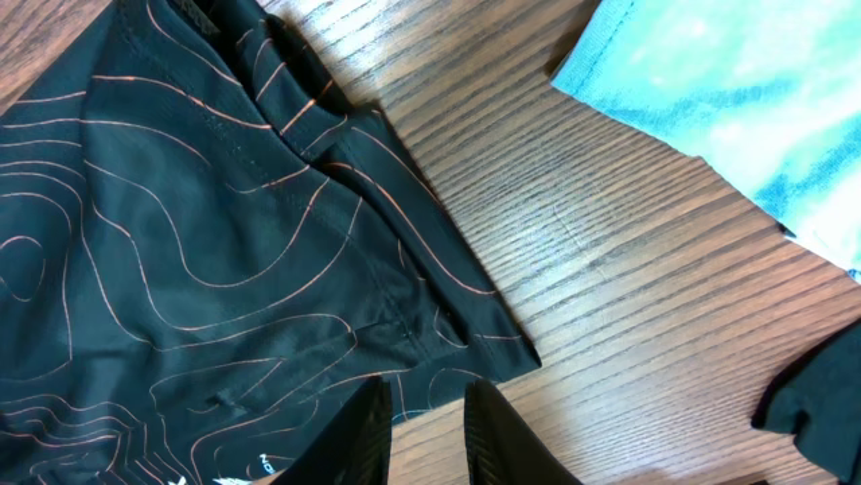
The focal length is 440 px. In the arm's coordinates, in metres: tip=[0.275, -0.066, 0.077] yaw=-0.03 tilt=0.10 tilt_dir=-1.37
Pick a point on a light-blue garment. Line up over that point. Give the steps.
Light-blue garment: pixel (728, 74)
Spot straight below the gripper: (422, 219)
Offset right in the image ≈ 0.098 m
Offset up in the image ≈ 0.055 m
Image right, in the arm's axes = (cos(yaw), sin(yaw)) = (cos(-0.03), sin(-0.03)) = (1.000, -0.030)
Image up, in the arm's axes = (-sin(yaw), cos(yaw)) = (0.030, 1.000)
Move = offset right × image right + offset up × image up = 0.098 × (1.000, -0.030) + 0.055 × (0.030, 1.000) = (0.100, 0.052) m
Target = tip + move = (0.275, -0.066) + (0.100, 0.052) = (0.375, -0.014) m
Distance to move = √(0.100² + 0.052²) = 0.113 m
Lined up before moving (within 0.02 m)? 0.113 ≥ 0.02, so no
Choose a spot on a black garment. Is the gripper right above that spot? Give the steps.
Black garment: pixel (240, 268)
Spot straight below the gripper: (422, 219)
Offset right in the image ≈ -0.074 m
Offset up in the image ≈ -0.021 m
Image right, in the arm's axes = (cos(yaw), sin(yaw)) = (cos(-0.03), sin(-0.03)) = (1.000, -0.030)
Image up, in the arm's axes = (-sin(yaw), cos(yaw)) = (0.030, 1.000)
Move = offset right × image right + offset up × image up = -0.074 × (1.000, -0.030) + (-0.021) × (0.030, 1.000) = (-0.075, -0.019) m
Target = tip + move = (0.275, -0.066) + (-0.075, -0.019) = (0.200, -0.085) m
Distance to move = √((-0.075)² + (-0.019)²) = 0.077 m
Lined up (within 0.02 m)? 0.077 ≥ 0.02, so no
